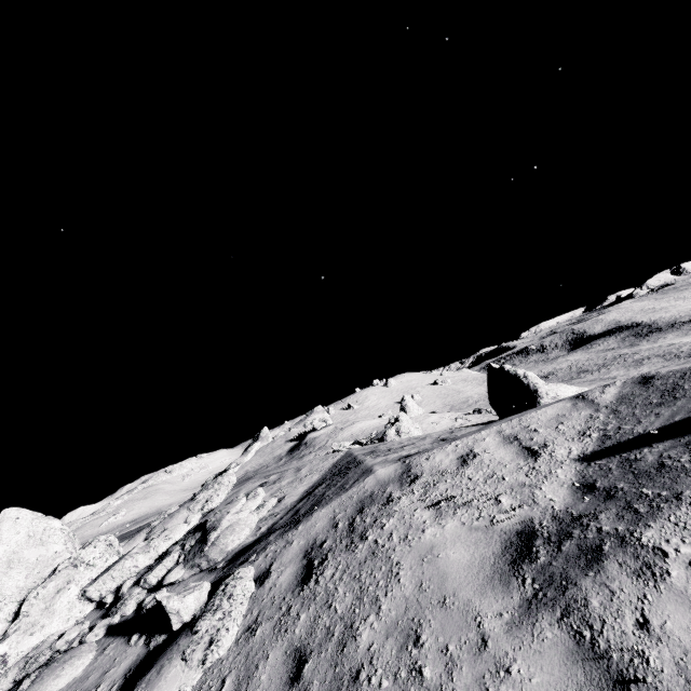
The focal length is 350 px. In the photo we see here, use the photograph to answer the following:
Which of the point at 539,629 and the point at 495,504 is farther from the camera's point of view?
the point at 495,504

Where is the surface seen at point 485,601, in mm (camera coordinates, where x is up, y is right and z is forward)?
(-2531, 1380, 3410)

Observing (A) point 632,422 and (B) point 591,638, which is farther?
(A) point 632,422

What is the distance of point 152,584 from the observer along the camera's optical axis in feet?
24.3

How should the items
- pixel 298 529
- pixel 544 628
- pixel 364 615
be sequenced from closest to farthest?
1. pixel 544 628
2. pixel 364 615
3. pixel 298 529

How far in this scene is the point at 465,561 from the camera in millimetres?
3977

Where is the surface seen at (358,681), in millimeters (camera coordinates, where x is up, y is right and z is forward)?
(-3244, 130, 3332)

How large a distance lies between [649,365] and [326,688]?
79.3 metres

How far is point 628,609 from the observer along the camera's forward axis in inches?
109

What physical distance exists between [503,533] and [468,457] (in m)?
2.19

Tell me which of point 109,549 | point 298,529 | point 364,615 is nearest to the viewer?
point 364,615

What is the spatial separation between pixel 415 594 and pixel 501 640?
1077mm

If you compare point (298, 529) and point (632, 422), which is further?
point (298, 529)

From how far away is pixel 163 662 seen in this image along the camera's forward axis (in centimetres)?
466

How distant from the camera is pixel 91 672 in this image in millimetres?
5660

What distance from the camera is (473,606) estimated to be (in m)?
3.42

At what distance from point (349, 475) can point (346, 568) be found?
3.41 m

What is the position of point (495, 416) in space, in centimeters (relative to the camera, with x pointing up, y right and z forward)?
(-642, 1357, 3136)

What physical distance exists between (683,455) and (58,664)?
33.3ft

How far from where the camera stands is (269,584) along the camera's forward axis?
5441mm

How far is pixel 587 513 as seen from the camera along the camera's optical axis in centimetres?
403

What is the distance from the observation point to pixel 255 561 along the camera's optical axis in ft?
20.6

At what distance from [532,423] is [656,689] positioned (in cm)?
499
